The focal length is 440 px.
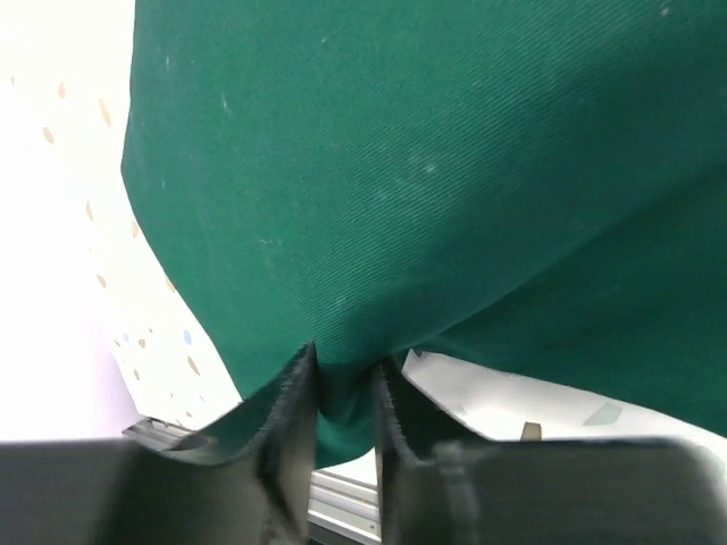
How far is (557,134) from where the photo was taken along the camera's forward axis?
0.267ft

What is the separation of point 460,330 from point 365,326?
0.162 feet

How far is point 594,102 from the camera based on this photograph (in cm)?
7.8

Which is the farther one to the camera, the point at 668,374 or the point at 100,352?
the point at 100,352

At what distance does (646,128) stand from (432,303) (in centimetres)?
5.6

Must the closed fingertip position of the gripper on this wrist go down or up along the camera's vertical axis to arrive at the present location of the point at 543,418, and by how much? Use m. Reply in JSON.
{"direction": "down", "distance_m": 0.030}

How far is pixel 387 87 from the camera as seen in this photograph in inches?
3.65

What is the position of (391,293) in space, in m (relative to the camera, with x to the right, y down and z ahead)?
(0.005, 0.004, 0.103)

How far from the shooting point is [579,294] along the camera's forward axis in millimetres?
127

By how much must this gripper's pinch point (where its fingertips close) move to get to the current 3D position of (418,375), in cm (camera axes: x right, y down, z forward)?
(3.0, 2.0, 5.0)

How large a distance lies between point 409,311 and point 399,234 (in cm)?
2.1

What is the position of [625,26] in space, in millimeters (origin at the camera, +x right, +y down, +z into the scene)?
(42, -41, 72)

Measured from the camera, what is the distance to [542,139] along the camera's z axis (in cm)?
8.2

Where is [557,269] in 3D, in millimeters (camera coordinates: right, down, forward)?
(52, -2, 124)

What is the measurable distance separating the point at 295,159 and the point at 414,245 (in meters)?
0.04

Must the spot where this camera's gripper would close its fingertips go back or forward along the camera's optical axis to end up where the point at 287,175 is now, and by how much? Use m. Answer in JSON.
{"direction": "back", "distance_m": 0.034}

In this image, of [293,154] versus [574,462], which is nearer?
[574,462]

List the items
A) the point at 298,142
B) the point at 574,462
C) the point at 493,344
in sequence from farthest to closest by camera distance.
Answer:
the point at 493,344, the point at 298,142, the point at 574,462

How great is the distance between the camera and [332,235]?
107 mm

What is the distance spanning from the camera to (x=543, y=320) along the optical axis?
0.14m

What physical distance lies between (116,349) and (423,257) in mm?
432

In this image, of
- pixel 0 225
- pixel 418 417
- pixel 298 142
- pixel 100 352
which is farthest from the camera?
pixel 100 352

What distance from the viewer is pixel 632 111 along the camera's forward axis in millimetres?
79

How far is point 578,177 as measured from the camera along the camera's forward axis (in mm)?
88

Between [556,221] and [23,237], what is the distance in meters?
0.51

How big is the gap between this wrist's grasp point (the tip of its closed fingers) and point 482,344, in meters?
0.05

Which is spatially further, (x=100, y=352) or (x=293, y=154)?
(x=100, y=352)
